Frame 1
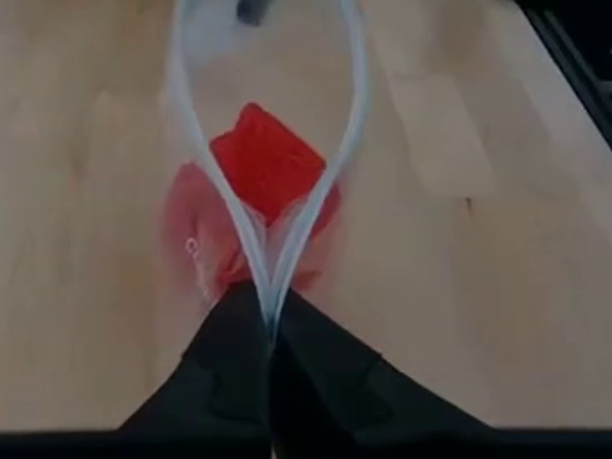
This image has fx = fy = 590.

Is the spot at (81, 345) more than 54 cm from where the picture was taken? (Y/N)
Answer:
N
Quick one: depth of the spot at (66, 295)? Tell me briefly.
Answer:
The camera is 23.6 cm from the spot at (66, 295).
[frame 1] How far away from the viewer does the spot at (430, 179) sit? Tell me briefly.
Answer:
Around 31.7 cm.
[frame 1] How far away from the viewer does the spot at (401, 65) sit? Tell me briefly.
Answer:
Close to 37.8 cm.
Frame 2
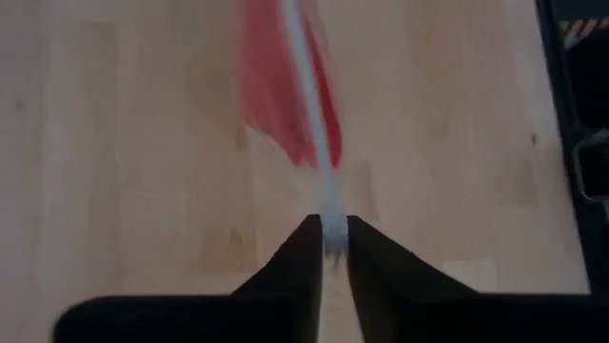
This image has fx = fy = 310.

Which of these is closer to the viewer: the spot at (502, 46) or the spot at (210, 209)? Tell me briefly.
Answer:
The spot at (210, 209) sits closer.
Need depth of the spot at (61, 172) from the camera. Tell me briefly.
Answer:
Maybe 19.2 cm.
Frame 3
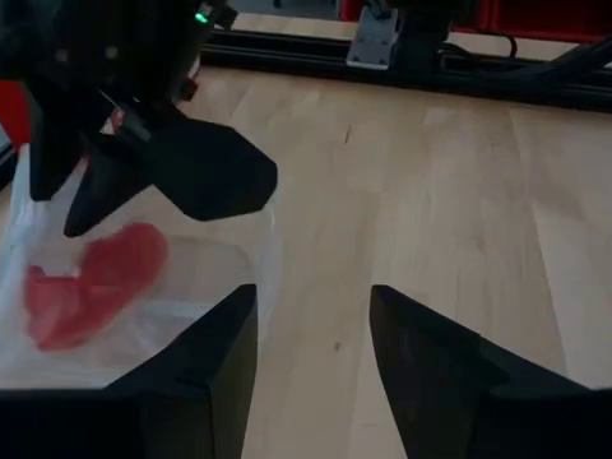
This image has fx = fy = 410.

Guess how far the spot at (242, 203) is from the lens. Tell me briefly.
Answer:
The camera is 17.8 cm from the spot at (242, 203).
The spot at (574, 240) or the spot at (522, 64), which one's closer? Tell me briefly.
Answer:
That's the spot at (574, 240).
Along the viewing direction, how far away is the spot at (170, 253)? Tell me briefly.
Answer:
Its depth is about 32.1 cm.
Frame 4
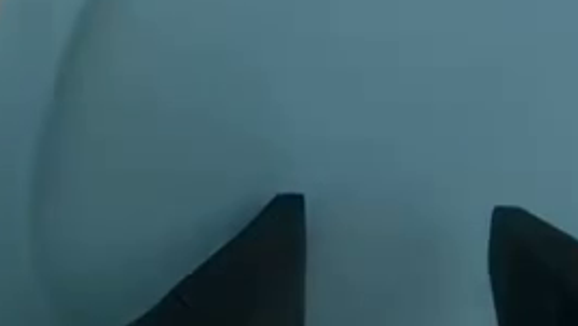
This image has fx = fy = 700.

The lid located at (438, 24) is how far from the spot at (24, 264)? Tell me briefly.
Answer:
That's roughly 6.9 cm.
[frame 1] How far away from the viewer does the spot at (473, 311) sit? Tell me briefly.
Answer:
Approximately 26.9 cm.
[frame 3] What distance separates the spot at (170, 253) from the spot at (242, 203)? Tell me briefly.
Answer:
approx 16.6 cm
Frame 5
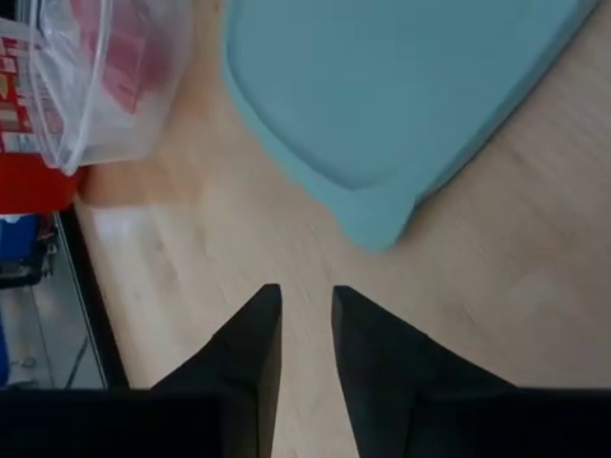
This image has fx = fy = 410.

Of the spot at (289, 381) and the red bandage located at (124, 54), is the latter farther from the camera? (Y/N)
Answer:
Y
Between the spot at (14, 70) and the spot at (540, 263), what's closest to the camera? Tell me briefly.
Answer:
Should be the spot at (540, 263).
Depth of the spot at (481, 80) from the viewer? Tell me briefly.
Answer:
13.4 cm.
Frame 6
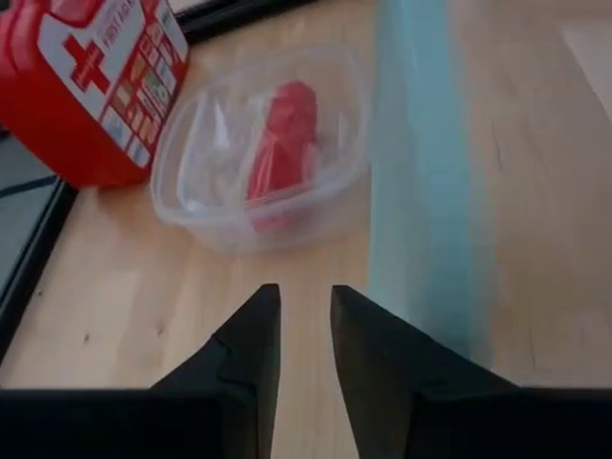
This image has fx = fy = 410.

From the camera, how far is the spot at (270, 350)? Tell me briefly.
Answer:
7.7 cm.
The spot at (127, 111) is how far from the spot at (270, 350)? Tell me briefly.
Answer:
Best guess: 37.0 cm.
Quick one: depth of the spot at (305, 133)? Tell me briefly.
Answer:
30.7 cm or so.
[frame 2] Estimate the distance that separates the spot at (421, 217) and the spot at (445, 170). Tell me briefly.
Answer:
My estimate is 4.1 cm.
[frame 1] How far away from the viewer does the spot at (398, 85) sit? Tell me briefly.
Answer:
36.5 cm or so.
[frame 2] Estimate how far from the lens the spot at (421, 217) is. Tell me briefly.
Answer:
The spot at (421, 217) sits about 22.1 cm away.
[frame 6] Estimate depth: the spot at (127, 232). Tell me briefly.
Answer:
Looks like 37.1 cm.
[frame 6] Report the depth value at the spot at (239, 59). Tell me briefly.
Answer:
About 48.4 cm from the camera.
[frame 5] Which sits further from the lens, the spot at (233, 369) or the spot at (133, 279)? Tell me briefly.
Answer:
That would be the spot at (133, 279).
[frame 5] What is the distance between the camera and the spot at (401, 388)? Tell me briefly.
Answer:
Maybe 6.8 cm.
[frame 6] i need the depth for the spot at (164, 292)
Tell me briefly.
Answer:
The spot at (164, 292) sits about 31.6 cm away.
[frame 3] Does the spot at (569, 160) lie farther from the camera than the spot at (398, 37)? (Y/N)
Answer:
N
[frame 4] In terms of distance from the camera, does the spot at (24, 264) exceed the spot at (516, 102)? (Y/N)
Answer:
N
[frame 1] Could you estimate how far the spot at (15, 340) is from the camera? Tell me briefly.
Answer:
22.0 cm from the camera.
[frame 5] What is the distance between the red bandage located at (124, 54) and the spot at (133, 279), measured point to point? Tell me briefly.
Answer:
About 19.5 cm, straight-line.
